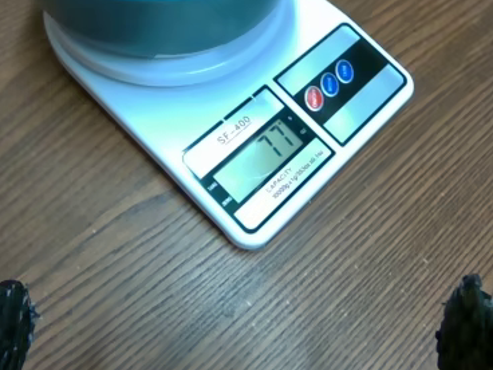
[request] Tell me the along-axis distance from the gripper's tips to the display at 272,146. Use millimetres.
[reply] 142 mm
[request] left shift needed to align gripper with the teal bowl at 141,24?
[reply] yes
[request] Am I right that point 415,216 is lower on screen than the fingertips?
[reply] no
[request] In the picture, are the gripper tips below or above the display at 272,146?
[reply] below
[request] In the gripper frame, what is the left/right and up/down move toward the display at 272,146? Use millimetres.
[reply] 15 mm to the right, 28 mm down
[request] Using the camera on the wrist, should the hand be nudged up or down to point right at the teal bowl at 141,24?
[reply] up
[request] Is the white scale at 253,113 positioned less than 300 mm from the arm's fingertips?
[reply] yes
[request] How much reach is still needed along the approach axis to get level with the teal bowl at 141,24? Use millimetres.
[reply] 116 mm
